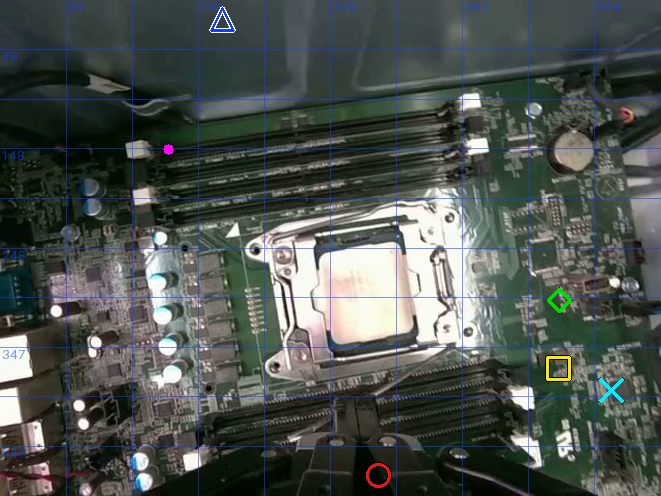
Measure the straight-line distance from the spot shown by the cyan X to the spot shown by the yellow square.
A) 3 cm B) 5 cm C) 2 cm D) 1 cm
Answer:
A
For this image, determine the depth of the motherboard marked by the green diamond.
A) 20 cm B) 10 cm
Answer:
A
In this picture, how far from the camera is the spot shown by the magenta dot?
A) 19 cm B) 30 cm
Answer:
A
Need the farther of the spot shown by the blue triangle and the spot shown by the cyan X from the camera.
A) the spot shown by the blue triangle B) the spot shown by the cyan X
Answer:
B
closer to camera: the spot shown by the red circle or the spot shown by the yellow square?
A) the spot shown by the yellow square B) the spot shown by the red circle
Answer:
B
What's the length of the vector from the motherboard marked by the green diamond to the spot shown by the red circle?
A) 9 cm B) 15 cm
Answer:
B
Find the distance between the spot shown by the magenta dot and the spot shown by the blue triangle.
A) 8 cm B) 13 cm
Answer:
A
